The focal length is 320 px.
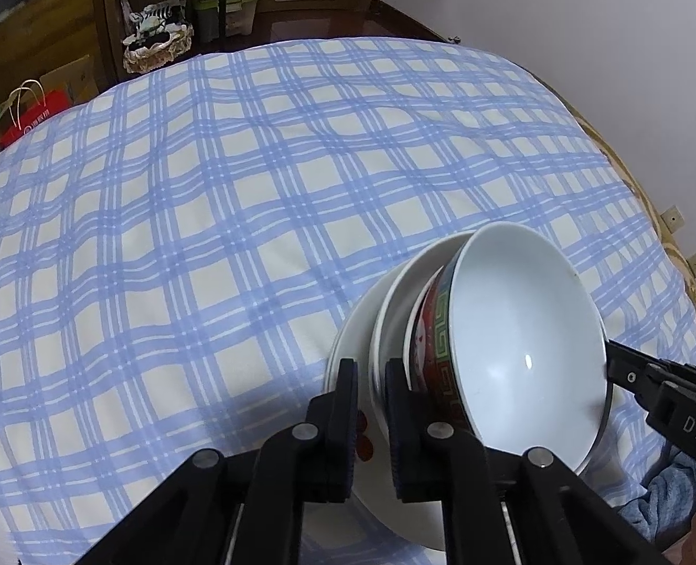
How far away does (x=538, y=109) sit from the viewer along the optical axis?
367mm

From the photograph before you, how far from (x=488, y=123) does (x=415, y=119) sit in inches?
4.29

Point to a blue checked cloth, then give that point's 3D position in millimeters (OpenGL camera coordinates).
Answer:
(193, 234), at (-108, 34, -207)

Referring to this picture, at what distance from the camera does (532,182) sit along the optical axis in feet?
0.927

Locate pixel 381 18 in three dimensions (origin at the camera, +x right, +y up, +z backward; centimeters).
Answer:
(17.8, 172.4, -157.6)

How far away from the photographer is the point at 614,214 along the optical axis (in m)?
0.305

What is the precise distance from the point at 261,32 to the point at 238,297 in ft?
5.521

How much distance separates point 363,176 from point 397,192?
1.17 inches

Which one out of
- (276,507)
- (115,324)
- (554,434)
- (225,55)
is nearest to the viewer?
(276,507)

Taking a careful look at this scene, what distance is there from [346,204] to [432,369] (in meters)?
0.162

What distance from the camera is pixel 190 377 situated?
0.169m

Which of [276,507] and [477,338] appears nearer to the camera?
[276,507]

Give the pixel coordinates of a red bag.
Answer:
(29, 118)

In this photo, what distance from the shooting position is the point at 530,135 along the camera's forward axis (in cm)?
32.7

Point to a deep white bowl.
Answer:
(403, 295)

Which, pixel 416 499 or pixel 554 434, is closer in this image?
pixel 416 499

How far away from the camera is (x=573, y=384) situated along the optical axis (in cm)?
13.6

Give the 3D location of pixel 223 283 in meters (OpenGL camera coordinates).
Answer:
(-0.080, -0.001, -0.196)

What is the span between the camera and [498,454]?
0.229 ft

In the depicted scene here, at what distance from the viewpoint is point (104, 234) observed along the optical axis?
0.199 metres
